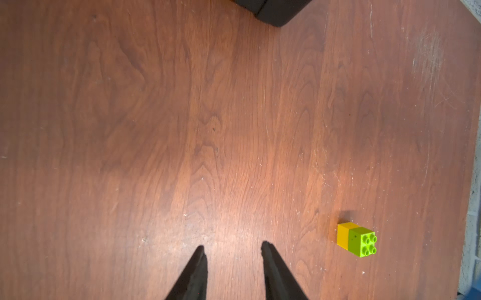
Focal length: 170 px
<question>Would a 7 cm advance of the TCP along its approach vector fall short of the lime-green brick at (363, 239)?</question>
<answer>Yep</answer>
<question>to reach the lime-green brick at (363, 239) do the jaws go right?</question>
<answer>Yep</answer>
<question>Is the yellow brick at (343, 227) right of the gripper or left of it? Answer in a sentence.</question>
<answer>In the photo, the yellow brick at (343, 227) is found to the right of the gripper.</answer>
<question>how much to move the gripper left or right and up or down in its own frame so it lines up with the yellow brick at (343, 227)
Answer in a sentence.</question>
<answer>Aligning the claw with the yellow brick at (343, 227) in the end effector's frame takes 0.166 m to the right and 0.133 m down.</answer>
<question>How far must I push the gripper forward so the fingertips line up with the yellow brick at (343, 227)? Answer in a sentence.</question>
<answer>To be level with the yellow brick at (343, 227), the gripper must still advance 0.123 m.</answer>
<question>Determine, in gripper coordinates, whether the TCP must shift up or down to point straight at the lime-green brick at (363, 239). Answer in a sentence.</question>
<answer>To aim directly at the lime-green brick at (363, 239), the end effector must shift, in its own frame, down.</answer>
